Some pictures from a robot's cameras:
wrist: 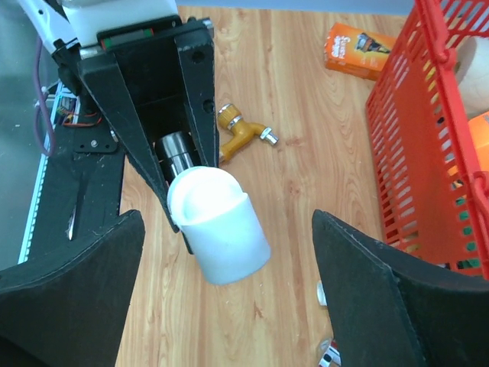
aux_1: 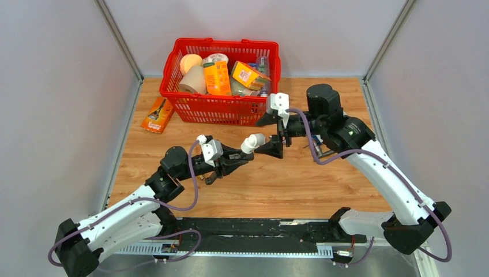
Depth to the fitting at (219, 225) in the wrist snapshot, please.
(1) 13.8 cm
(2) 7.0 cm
1
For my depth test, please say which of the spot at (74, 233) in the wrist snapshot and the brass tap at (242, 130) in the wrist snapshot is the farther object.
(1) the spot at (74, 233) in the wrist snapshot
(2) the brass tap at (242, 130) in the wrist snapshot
2
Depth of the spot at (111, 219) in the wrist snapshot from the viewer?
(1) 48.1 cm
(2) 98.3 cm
1
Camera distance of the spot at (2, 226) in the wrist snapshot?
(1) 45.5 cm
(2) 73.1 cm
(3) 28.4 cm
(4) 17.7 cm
1
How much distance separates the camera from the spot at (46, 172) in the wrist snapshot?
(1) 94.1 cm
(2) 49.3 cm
2
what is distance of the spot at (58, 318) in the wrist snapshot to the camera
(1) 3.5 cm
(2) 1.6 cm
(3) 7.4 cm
3
